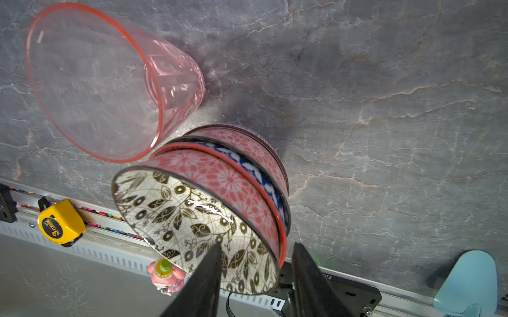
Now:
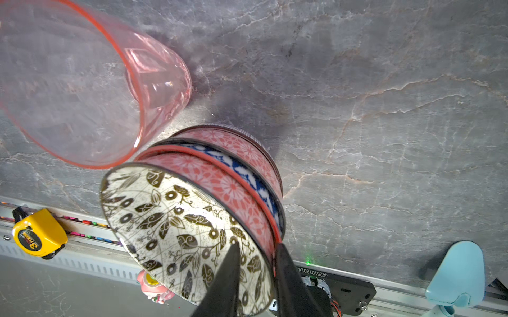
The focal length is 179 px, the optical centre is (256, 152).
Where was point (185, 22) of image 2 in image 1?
[200, 28]
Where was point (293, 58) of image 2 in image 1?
[301, 63]
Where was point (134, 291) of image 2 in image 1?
[144, 282]
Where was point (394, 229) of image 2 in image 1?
[402, 234]
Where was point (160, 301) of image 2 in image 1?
[168, 293]
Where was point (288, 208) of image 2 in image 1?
[294, 209]
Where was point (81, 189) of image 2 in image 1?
[99, 182]
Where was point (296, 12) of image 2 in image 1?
[306, 19]
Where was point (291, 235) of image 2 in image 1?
[296, 236]
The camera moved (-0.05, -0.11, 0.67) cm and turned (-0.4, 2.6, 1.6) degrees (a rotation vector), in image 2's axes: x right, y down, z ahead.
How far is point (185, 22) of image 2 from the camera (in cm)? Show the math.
In image 1: (200, 28)
Lens distortion: small, but non-square pixels can throw off triangulation
Estimated depth ~ 15.5 cm
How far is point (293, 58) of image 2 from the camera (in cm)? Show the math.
In image 1: (301, 63)
Lens distortion: small, but non-square pixels can throw off triangulation
Estimated depth ~ 16.0 cm
